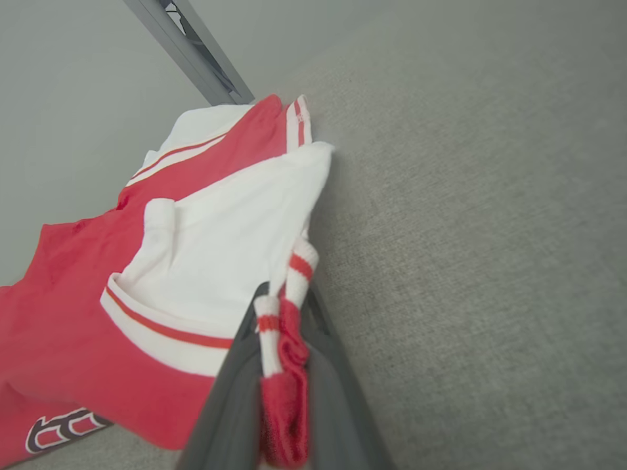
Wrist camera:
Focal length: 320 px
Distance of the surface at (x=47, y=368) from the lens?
0.154 m
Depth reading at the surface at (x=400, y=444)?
0.083 m
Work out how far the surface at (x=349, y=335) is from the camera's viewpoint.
0.107 m
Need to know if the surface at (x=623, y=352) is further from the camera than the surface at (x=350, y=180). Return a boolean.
false
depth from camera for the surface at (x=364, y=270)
0.120 m
